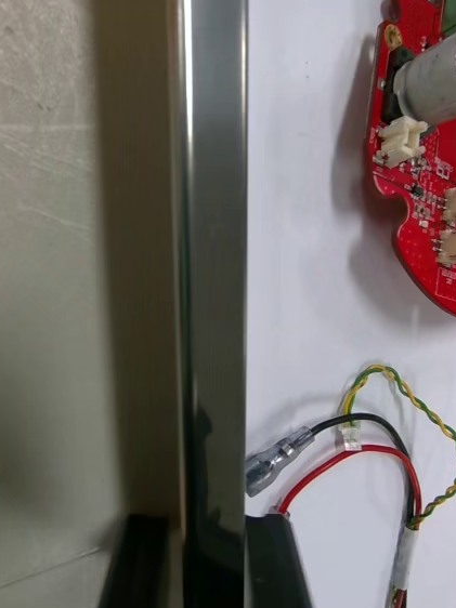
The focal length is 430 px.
Between pixel [74, 275] and pixel [269, 411], the object deeper in the scene is pixel [269, 411].
The real-world distance between pixel [152, 410] and pixel [93, 330] is approximately 2.4 cm.
The nearer to the camera, of pixel [75, 435] and pixel [403, 487], is pixel [75, 435].
The range from the camera to pixel [152, 410] is 9.8 cm.
